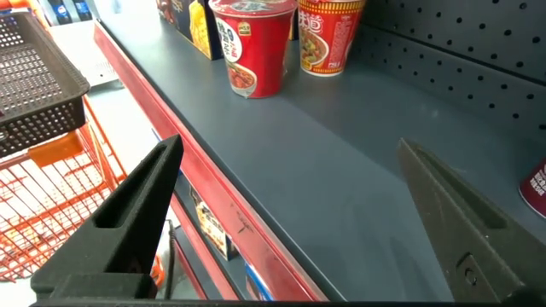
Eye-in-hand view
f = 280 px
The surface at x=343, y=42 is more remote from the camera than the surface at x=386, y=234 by 17.0 cm.
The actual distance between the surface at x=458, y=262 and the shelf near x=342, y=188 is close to 18.8 cm.
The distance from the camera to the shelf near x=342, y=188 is 27.1 cm.
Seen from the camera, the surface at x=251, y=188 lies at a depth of 27.1 cm.
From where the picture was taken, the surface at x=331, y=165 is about 29.1 cm away.
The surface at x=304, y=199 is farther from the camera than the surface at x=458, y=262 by 17.7 cm.
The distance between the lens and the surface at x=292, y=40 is 51.0 cm.
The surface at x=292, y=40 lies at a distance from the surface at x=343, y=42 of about 13.2 cm.
